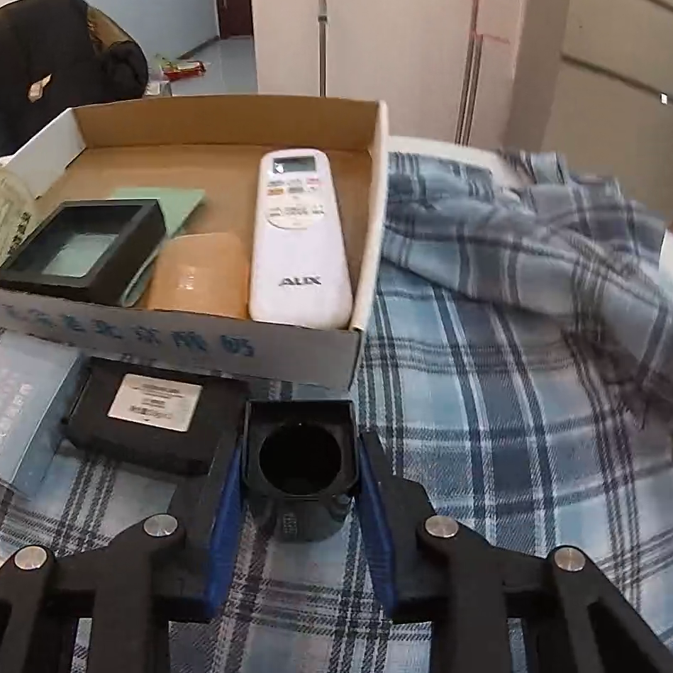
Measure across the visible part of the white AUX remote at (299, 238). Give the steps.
Real span ≈ 4.0 cm
Edge pixels: (254, 238), (342, 238)
Apparent span = 342 - 254 = 88 px
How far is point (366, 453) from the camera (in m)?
0.100
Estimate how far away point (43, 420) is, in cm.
14.4
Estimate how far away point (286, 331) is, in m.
0.144
